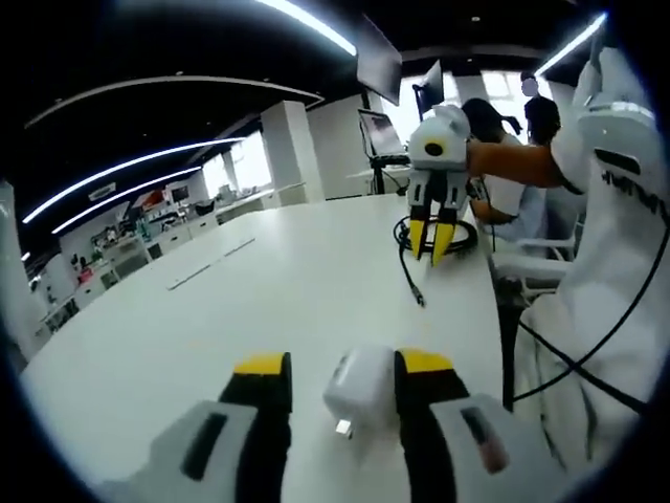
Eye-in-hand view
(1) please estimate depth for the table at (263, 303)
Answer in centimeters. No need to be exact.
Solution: 28 cm
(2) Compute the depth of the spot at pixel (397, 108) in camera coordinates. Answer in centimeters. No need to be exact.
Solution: 390 cm
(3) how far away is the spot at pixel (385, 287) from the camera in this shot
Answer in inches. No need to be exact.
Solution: 10 in
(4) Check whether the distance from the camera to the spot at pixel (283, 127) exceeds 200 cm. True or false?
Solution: true
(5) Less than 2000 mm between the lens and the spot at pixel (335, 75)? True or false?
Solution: false
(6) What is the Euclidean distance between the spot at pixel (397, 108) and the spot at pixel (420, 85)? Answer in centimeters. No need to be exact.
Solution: 311 cm
